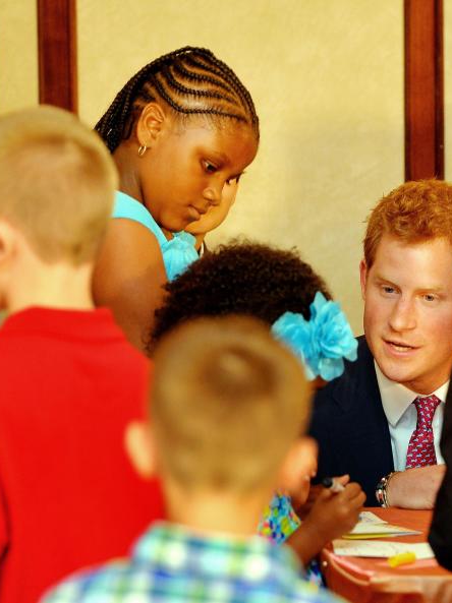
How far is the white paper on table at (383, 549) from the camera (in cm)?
489.5
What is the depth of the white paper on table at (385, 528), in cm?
522.7
